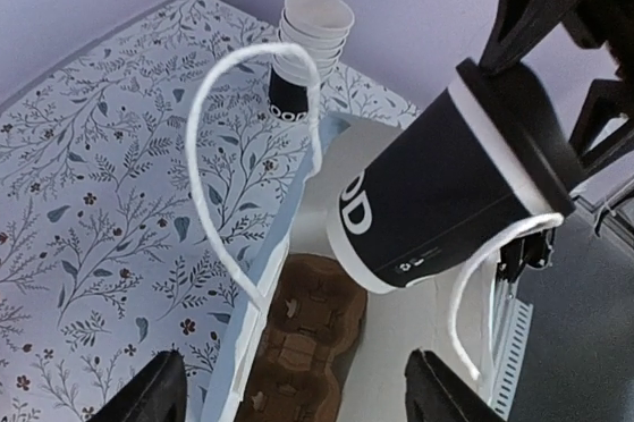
Input: With zero at the image's left edge, would a horizontal ruler reading at the lidded black cup @ <434, 193> exceed one at the brown carrier @ <298, 346>?
[1] no [2] yes
Output: [2]
Input: Suppose an object were set at the exact midpoint of the lidded black cup @ <434, 193> and the brown carrier @ <298, 346>. Would it show up right of the lidded black cup @ <434, 193> in the image?
[1] no [2] yes
Output: [1]
Input: Would a depth camera at this viewpoint give the brown carrier @ <298, 346> a greater depth reading than the lidded black cup @ <434, 193>?
[1] no [2] yes
Output: [2]
Input: If pixel rows were numbered from the bottom of the photo upward, which of the brown carrier @ <298, 346> or the lidded black cup @ <434, 193> would sit on a lower-numbered row?
[1] the lidded black cup [2] the brown carrier
Output: [2]
Input: Suppose a depth-based mist overlay is applied to the picture. Which of the lidded black cup @ <434, 193> or the brown carrier @ <298, 346> would be hidden less by the mist?
[1] the brown carrier [2] the lidded black cup
Output: [2]
